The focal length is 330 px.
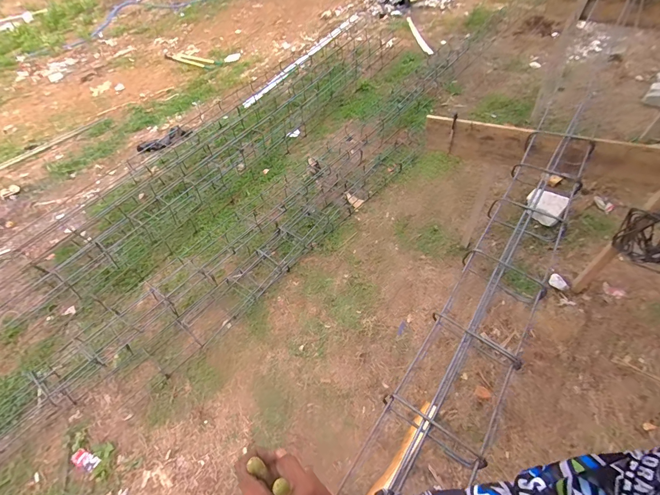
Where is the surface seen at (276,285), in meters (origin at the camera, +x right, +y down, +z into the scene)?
(-0.291, 0.207, 1.789)

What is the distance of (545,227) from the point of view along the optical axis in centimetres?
187.1

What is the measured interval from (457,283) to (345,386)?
77.7 cm

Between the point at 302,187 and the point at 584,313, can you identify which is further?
the point at 302,187

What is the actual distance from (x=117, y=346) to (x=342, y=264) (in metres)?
1.191

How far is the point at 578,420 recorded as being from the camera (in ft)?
4.209

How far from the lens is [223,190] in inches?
89.16

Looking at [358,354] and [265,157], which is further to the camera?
[265,157]

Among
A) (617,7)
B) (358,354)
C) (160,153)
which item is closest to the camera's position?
(358,354)

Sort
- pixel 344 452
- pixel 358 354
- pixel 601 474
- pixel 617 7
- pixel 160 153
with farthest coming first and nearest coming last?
1. pixel 160 153
2. pixel 617 7
3. pixel 358 354
4. pixel 344 452
5. pixel 601 474

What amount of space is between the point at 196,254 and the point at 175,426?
0.888 m

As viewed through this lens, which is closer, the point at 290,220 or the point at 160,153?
the point at 290,220

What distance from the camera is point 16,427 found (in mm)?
1437

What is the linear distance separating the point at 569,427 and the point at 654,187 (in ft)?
3.019

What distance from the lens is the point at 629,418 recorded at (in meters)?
1.274

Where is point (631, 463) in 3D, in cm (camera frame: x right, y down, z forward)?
(24.1, 17.3, 26.5)

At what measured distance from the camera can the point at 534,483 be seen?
35.0 centimetres

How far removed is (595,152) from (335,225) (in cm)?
125.4

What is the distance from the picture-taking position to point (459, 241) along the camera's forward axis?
1.872 metres

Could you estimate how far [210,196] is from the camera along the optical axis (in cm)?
220.7

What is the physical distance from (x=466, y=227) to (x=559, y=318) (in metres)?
0.645

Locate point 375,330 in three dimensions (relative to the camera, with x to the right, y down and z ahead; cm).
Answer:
(22.0, 40.2, 159.9)

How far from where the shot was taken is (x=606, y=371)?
1.393 metres
